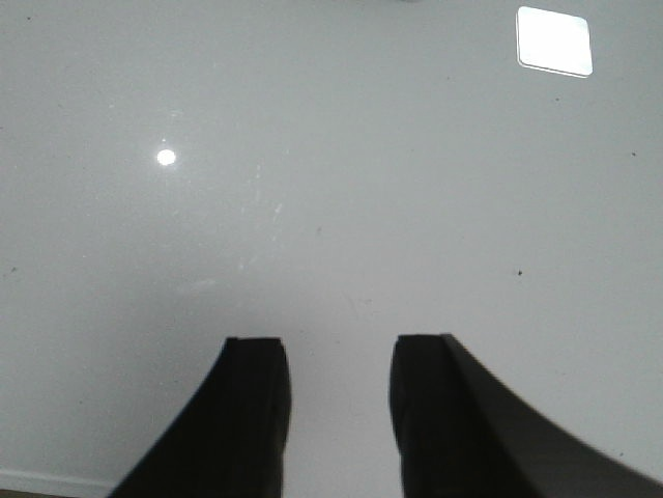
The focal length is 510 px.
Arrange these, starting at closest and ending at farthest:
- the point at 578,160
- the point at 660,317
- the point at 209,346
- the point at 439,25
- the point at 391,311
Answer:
the point at 209,346 → the point at 391,311 → the point at 660,317 → the point at 578,160 → the point at 439,25

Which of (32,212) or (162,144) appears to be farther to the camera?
(162,144)

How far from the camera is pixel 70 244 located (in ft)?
1.126

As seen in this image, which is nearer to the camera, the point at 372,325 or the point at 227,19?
the point at 372,325

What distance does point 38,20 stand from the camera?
413 mm

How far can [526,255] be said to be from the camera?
0.383 m

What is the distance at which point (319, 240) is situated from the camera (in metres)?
0.367

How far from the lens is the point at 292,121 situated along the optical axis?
1.328 feet

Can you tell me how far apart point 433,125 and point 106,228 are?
0.263 meters

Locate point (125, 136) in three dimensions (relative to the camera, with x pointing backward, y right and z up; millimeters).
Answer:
(-381, -150, 75)

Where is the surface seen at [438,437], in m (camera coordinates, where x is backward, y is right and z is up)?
(-0.080, 0.017, -0.031)

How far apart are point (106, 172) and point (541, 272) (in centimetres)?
32.4

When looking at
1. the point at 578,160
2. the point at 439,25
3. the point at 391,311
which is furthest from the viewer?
the point at 439,25

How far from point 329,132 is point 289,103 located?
41 millimetres

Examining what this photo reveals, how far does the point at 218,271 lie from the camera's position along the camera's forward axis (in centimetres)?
34.8

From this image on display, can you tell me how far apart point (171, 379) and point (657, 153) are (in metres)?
0.427

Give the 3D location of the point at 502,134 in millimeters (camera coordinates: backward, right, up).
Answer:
(-426, 145, 85)

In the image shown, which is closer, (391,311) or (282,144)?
(391,311)

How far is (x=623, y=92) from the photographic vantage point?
46.2cm

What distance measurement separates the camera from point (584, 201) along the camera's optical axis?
0.409 metres

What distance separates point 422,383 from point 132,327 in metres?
0.276

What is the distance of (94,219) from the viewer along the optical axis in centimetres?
35.2
